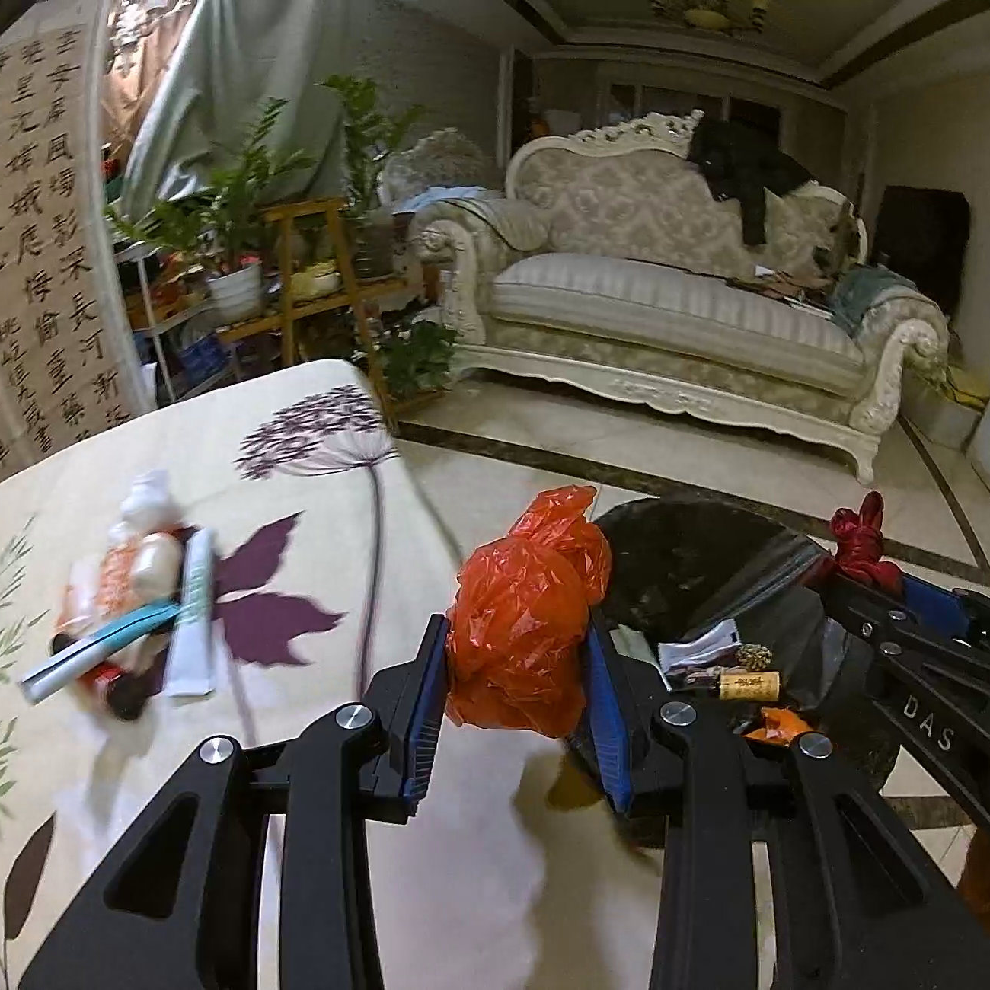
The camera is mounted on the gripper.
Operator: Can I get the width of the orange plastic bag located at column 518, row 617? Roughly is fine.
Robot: 3 cm
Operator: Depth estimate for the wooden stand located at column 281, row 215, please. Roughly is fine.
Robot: 85 cm
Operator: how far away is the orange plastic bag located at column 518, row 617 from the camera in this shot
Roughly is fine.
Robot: 10 cm
